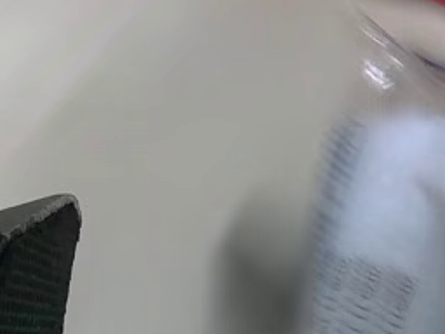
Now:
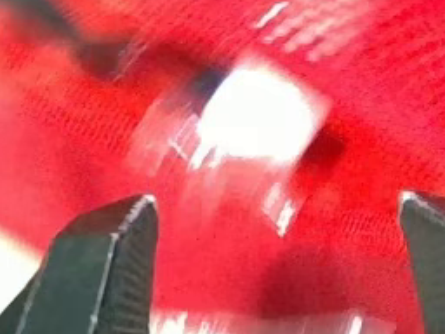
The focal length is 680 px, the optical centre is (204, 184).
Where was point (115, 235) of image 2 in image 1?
on the gripper
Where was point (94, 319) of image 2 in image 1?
on the gripper
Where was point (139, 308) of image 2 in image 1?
on the gripper
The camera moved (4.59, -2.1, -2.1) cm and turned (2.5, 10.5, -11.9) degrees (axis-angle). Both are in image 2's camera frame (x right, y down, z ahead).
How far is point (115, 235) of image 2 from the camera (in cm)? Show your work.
Same point in image 1: it moves with the camera, so can't triangulate
Depth ≈ 7.8 cm
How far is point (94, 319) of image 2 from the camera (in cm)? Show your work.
Same point in image 1: it moves with the camera, so can't triangulate
Depth ≈ 6.8 cm
